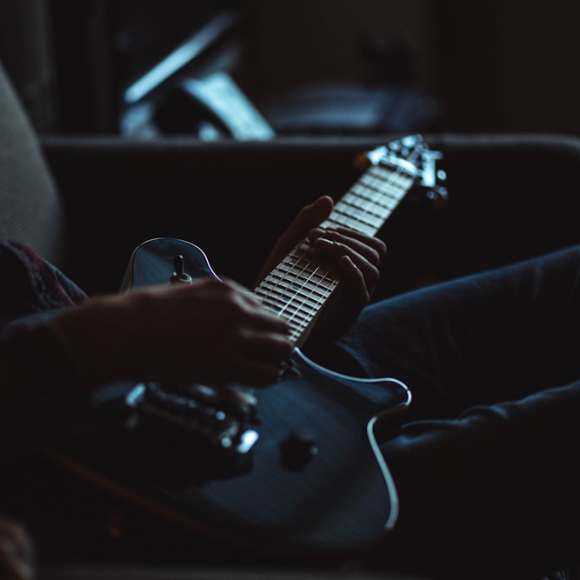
Can you tell me whether the electric guitar located at (291, 424) or the sofa armrest located at (308, 169) is closer to the camera?
the electric guitar
Taking depth into account, what's the distance between the sofa armrest located at (308, 169) and the electric guitar located at (291, 424)? Use metres.
0.90 m
